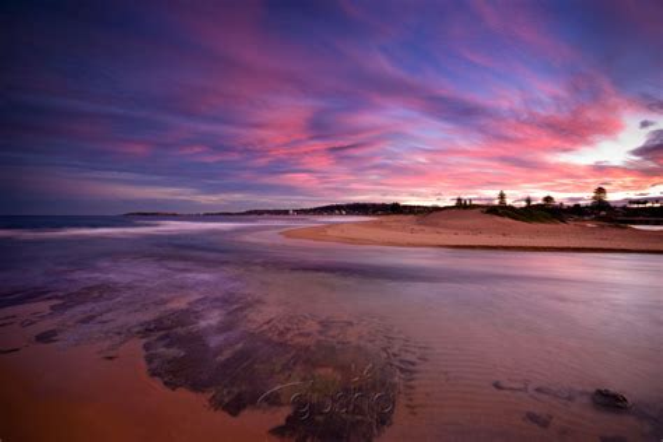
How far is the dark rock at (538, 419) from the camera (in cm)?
254.3
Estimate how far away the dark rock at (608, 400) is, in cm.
274.9
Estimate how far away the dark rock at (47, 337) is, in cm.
433.2
